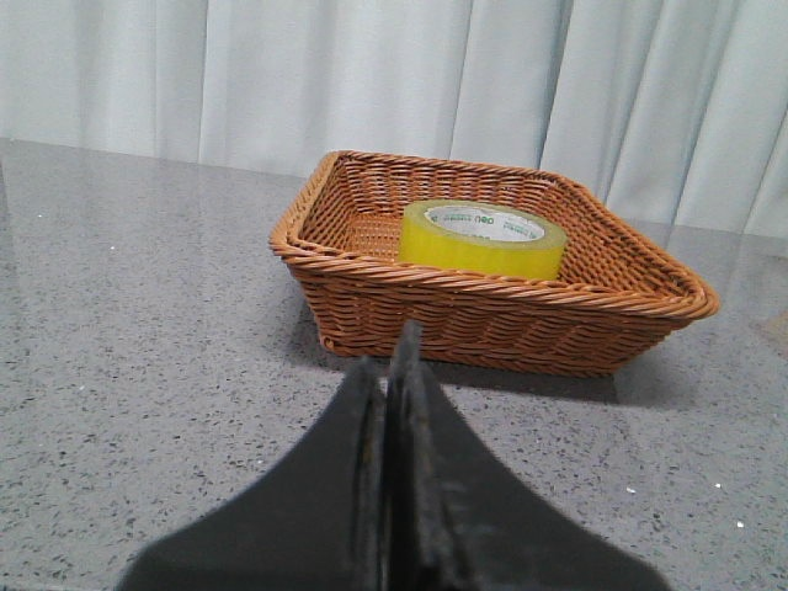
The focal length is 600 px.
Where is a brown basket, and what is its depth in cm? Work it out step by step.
Pixel: (619, 296)
Edges: (272, 246), (708, 286)
Apparent span = √((708 − 272)² + (286 − 246)²) = 438 px
Actual span ≈ 23.6 cm
Distance from the camera = focal length × actual span ÷ apparent span = 600 × 23.6 ÷ 438 = 32.3 cm
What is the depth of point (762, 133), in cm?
75.2
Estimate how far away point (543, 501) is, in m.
0.07
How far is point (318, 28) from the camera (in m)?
0.72
